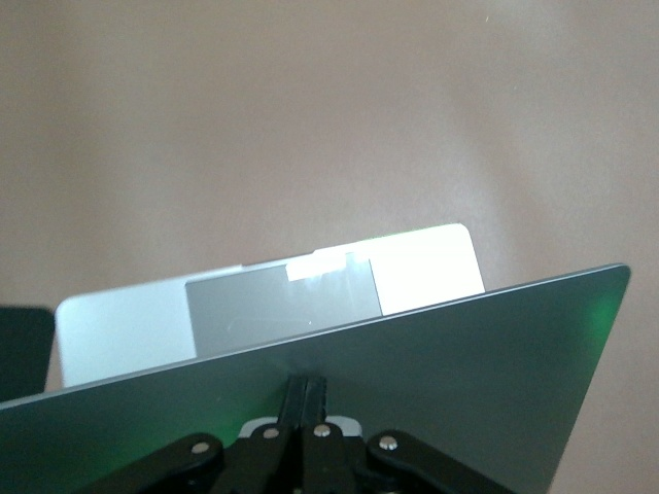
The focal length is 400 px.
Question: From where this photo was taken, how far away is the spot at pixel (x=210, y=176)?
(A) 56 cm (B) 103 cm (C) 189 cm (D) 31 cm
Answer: D

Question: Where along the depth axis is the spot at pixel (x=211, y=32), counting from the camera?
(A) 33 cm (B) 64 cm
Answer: A

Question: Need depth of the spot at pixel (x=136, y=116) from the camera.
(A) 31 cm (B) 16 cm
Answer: A

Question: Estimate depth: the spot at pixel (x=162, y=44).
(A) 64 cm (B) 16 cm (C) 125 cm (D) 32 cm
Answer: D

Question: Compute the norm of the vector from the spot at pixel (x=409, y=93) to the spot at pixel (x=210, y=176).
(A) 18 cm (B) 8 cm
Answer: A

